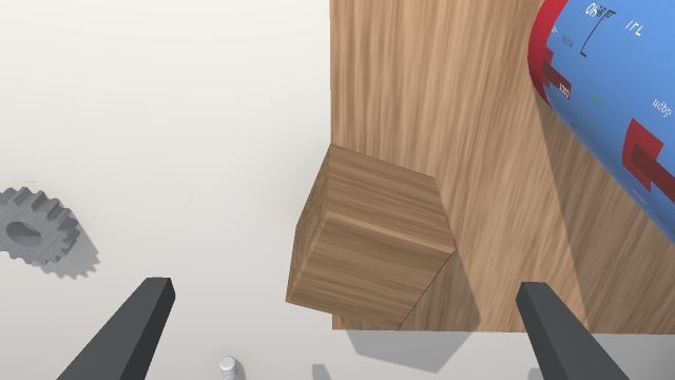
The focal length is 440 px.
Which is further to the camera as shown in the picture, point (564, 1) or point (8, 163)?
point (8, 163)

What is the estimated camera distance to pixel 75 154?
0.628ft

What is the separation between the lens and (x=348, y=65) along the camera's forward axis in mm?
167

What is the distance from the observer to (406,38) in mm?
160

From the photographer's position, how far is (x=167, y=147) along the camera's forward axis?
0.19 meters

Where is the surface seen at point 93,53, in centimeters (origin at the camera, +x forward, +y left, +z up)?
(16.6, 9.2, 5.1)

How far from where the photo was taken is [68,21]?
15.9 cm

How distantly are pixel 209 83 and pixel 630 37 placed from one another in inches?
5.42

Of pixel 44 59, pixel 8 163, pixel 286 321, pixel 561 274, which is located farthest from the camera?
pixel 286 321

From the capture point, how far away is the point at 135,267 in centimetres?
23.1

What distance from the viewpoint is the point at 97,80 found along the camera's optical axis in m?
0.17

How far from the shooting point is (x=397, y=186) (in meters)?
0.18

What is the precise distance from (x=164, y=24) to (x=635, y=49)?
147mm

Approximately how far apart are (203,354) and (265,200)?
0.424 ft

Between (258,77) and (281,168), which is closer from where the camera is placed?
(258,77)

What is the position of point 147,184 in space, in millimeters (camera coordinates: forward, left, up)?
(200, 86, 3)

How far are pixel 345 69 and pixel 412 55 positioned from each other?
26 mm

